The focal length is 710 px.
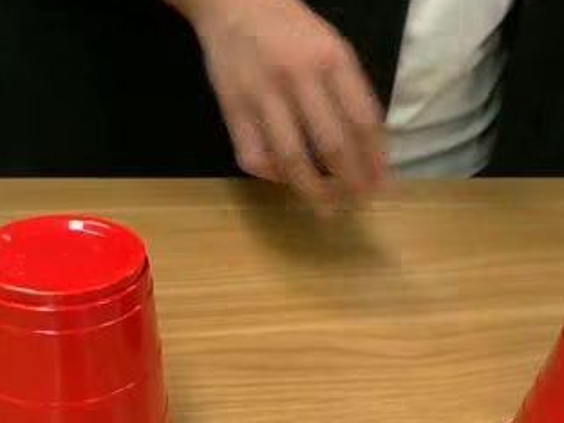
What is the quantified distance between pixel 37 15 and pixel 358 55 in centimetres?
28.0

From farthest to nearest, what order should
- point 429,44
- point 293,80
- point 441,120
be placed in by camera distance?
point 441,120 → point 429,44 → point 293,80

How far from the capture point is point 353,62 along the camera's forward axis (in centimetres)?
41.9

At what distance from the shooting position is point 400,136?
700 millimetres

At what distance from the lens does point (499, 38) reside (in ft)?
2.342

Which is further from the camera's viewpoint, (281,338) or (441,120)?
(441,120)

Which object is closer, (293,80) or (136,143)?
(293,80)

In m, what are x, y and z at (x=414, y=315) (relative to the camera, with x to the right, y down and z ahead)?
(0.084, 0.067, 0.452)

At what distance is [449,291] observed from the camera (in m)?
0.485

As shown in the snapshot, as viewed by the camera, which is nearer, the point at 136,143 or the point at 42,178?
the point at 42,178

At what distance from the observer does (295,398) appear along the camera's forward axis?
1.186 feet

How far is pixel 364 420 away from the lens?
351mm

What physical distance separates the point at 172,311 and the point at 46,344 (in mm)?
203

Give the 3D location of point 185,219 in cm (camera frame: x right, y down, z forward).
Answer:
(-7.5, 0.7, 54.7)

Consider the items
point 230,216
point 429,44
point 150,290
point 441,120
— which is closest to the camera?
point 150,290

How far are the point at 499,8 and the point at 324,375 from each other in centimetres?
42.2

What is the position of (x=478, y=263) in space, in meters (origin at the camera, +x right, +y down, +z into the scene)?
(0.144, 0.039, 0.532)

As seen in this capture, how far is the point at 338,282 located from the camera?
480 millimetres

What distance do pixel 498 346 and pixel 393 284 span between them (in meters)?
0.086

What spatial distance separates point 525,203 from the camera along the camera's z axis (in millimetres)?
653

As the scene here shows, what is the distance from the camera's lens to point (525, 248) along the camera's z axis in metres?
0.565

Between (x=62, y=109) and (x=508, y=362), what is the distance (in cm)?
43.5

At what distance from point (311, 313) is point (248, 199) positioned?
0.589 ft
